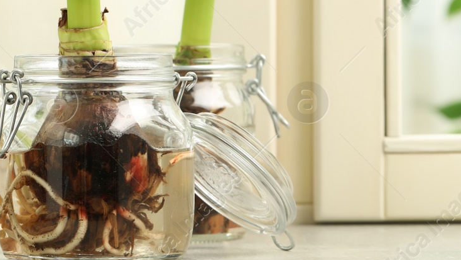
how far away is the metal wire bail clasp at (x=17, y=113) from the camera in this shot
around 724 millimeters
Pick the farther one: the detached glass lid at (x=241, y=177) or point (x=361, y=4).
point (x=361, y=4)
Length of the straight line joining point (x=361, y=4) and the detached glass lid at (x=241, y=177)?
around 199 millimeters
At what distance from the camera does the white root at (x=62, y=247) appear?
around 710 millimeters
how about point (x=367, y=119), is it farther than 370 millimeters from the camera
yes
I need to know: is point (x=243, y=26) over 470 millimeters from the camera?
yes
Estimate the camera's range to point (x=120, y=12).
around 911 millimeters
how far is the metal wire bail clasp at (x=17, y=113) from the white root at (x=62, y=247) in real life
around 76 millimeters
